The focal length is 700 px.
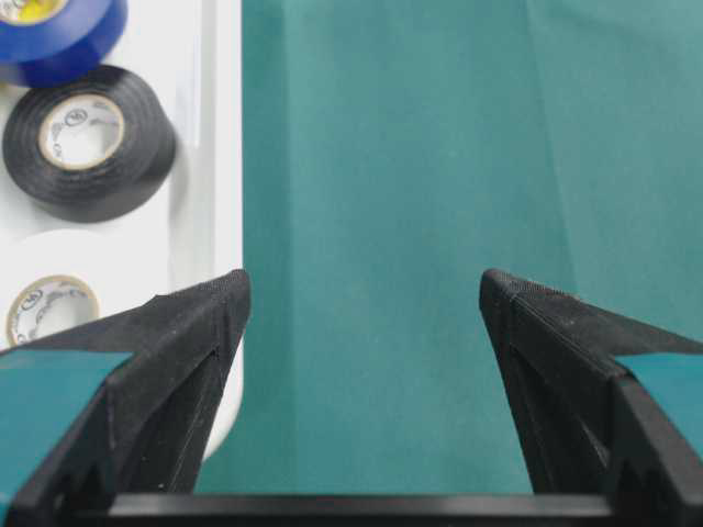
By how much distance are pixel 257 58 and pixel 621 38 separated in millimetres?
170

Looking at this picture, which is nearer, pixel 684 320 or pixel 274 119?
pixel 684 320

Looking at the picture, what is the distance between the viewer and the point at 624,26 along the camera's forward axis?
0.325 m

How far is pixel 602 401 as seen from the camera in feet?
0.304

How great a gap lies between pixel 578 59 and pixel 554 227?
0.086 metres

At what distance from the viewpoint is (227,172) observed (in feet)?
0.874

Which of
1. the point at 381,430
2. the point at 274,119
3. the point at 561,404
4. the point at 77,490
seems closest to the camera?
the point at 77,490

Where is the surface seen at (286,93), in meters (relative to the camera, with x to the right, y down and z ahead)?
(-0.025, -0.077, 0.325)

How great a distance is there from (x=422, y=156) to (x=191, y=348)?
19.9cm

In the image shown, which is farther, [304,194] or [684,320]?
[304,194]

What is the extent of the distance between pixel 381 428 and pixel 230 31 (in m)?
0.173

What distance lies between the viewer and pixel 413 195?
30.2 centimetres

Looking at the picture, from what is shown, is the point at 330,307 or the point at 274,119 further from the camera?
the point at 274,119

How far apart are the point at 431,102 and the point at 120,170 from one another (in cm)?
14.0

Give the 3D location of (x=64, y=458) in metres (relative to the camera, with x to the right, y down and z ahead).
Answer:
(-0.036, 0.026, 0.091)

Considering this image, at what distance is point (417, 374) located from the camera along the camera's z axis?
275mm

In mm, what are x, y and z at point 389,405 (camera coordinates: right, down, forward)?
(19, 57, 271)

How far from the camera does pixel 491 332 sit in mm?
155

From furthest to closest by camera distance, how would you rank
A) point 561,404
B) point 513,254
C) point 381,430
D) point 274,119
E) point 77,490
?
point 274,119, point 513,254, point 381,430, point 561,404, point 77,490

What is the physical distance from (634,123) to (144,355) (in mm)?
265

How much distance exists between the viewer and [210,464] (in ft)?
0.878

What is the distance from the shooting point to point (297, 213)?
11.94 inches

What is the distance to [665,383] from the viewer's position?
9.0 centimetres
